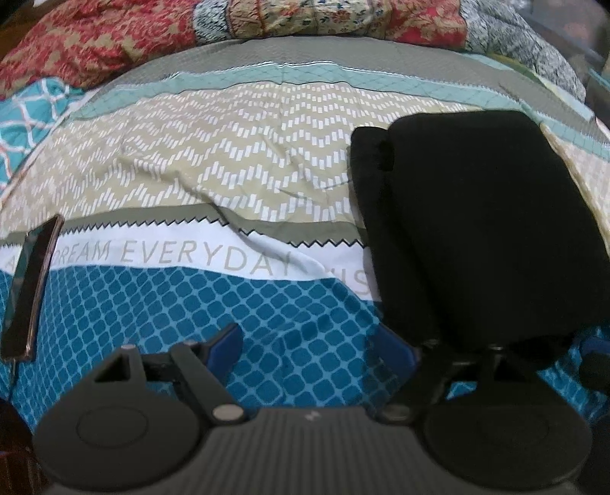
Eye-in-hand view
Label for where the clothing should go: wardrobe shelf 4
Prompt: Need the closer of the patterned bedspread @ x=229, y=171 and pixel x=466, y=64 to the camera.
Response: patterned bedspread @ x=229, y=171

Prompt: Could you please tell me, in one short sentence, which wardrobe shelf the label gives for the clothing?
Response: The label gives wardrobe shelf 4.

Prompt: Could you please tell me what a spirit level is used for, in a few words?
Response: Checking whether surfaces are level

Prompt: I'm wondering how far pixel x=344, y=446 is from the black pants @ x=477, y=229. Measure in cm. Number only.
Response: 13.6

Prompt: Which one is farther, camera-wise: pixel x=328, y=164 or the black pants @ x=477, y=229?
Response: pixel x=328, y=164

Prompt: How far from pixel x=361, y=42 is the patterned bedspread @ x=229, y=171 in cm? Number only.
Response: 49.8

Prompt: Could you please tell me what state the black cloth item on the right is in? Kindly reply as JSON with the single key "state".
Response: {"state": "folded"}

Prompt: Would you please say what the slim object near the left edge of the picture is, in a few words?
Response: A dark phone

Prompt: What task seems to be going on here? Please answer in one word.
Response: Folding

